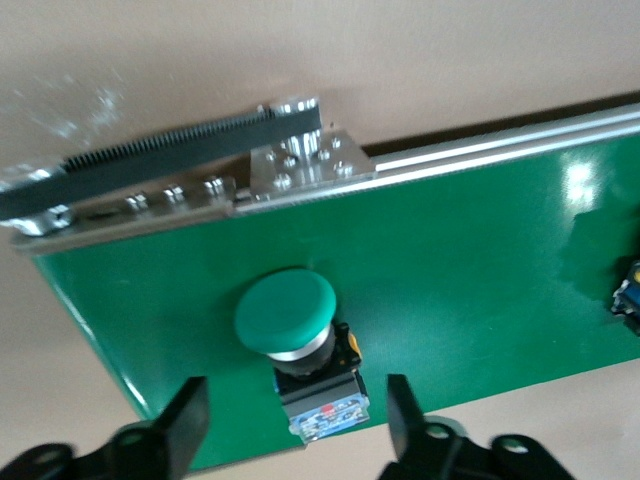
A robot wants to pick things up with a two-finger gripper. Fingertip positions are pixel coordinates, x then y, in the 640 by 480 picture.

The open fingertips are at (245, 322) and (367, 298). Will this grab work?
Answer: No

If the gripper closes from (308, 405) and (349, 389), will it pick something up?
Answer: No

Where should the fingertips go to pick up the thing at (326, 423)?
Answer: [[252, 379], [377, 329]]

